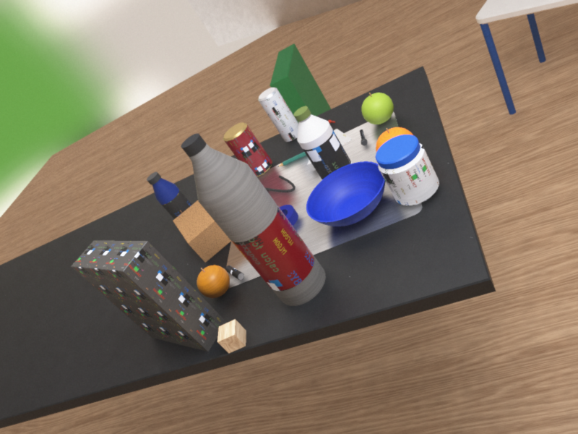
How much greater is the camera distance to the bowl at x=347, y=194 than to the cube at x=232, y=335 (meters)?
approx. 0.16 m
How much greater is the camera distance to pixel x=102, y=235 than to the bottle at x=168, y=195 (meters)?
approx. 0.34 m
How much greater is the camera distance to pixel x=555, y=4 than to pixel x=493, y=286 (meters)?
approx. 1.02 m
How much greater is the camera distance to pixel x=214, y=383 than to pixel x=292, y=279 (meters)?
approx. 1.11 m
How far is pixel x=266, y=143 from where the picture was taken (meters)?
approx. 1.31 m
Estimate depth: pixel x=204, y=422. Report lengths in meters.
approx. 1.75 m
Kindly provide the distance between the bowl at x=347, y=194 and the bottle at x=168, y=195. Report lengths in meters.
approx. 0.42 m
